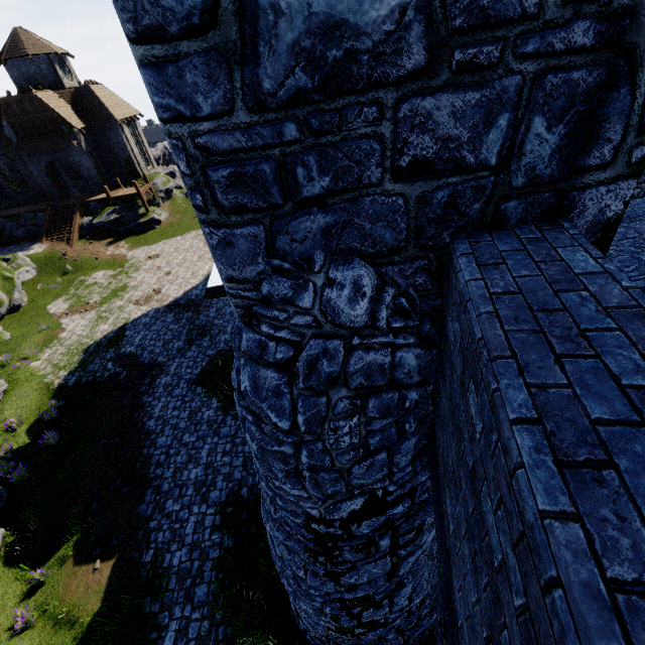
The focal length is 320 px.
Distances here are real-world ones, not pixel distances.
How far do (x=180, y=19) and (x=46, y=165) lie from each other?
141 feet

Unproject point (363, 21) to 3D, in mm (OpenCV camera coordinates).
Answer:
(240, -1768, 1896)

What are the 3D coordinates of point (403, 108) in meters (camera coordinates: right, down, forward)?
(0.55, -1.45, 2.18)

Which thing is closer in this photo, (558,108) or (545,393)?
(545,393)

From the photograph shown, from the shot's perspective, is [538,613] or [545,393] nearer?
[538,613]

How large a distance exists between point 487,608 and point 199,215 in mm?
3165

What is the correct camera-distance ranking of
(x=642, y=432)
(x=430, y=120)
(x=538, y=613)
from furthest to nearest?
(x=430, y=120) → (x=642, y=432) → (x=538, y=613)

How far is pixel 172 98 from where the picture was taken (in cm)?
207

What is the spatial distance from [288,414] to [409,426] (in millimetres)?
1482

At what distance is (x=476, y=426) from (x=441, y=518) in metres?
2.01

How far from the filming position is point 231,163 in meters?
2.28

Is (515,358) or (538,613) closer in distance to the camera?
(538,613)

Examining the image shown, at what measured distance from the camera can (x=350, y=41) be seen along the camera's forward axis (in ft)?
6.38

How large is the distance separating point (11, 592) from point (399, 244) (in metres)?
15.8

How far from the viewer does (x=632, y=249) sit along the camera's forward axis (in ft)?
12.8

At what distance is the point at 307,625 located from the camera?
24.9 feet

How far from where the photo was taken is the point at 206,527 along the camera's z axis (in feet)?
36.3

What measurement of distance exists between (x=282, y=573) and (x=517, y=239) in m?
7.11

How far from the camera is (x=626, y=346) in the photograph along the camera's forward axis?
1618mm

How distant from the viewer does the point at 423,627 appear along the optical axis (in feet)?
25.4

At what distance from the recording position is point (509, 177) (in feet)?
8.36

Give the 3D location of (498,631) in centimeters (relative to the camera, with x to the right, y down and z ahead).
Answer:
(84, 148, 154)

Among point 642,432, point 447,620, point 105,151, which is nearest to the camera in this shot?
point 642,432
